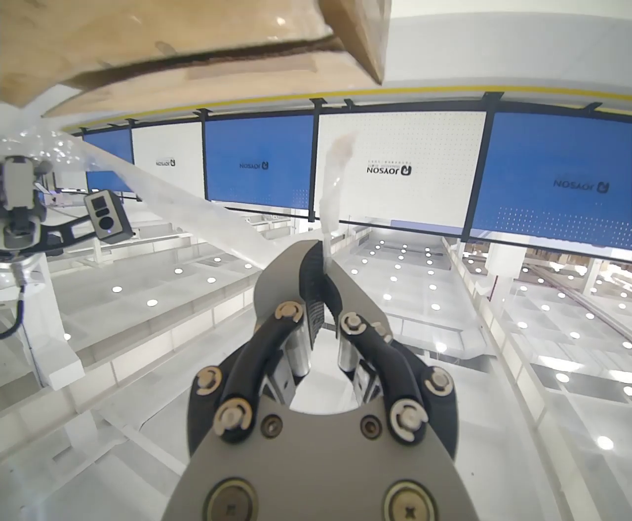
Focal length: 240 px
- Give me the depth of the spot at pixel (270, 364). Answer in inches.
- 3.0 in.
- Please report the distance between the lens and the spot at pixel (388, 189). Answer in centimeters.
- It's 213.4 cm away.
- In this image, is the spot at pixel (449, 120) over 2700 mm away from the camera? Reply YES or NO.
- NO
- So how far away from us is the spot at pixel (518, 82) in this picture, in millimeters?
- It's 1464 mm away.
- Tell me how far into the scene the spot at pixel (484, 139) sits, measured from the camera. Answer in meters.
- Its depth is about 1.796 m.
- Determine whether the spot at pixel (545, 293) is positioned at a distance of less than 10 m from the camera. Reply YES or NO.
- YES
